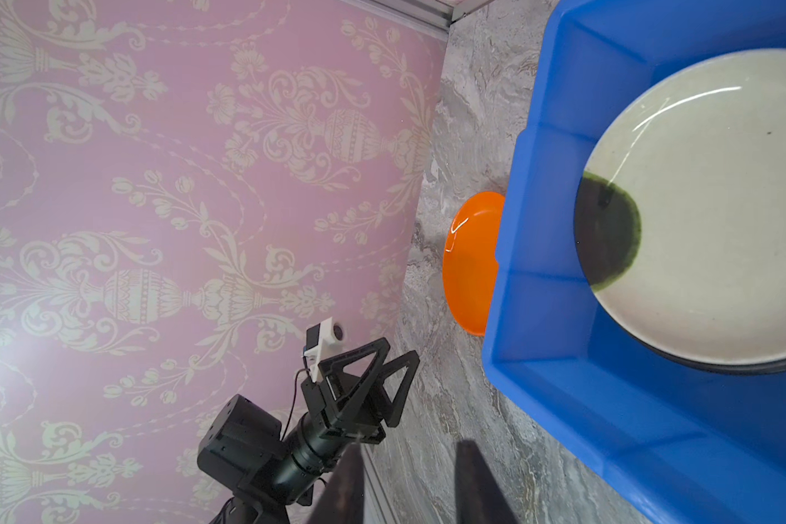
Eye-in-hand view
### Which side edge of the image, left or right, would the white plate at pixel 747,255 reach first if pushed sideways along the shortest route out?
Right

### Suppose the arm on whichever side of the frame is closer handles the blue bin at pixel 781,471. Is that the right-side arm?
Yes

### Sliding the blue bin at pixel 781,471 straight sideways out of the frame, which way is the longer trip, right or left?
Left

